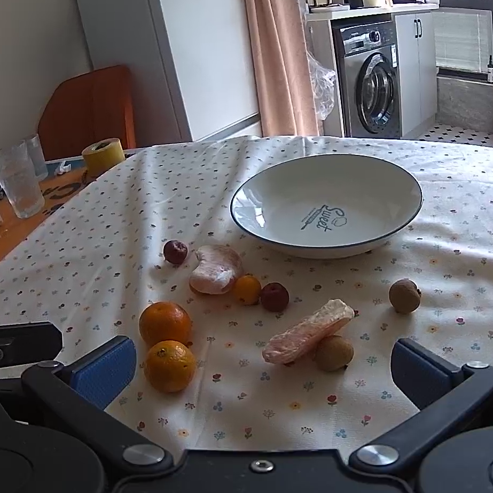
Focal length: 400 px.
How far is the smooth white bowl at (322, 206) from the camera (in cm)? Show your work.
Real size ≈ 20.3 cm
Edge pixels: (231, 214), (422, 199)
Size in the image = √((422 − 231)² + (214 − 199)²) = 192 px
Distance = focal length × real size ÷ size in the image = 400 × 20.3 ÷ 192 = 42.3 cm
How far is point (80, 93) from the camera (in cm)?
129.6
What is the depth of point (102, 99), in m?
1.250
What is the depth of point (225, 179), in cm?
58.9
